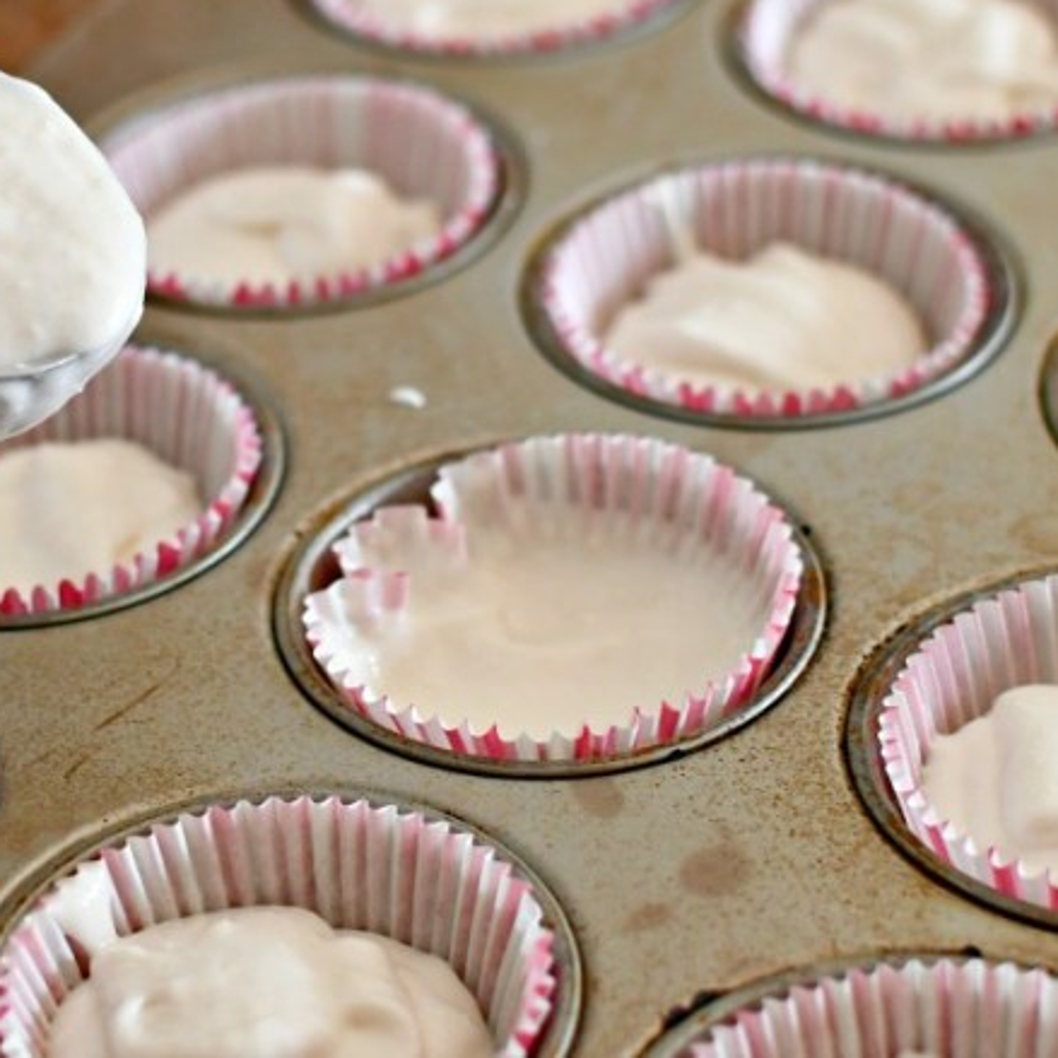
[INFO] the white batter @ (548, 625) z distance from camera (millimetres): 503
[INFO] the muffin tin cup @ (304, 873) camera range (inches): 18
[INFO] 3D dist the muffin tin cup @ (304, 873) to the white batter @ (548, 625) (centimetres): 6
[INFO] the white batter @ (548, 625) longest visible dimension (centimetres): 6
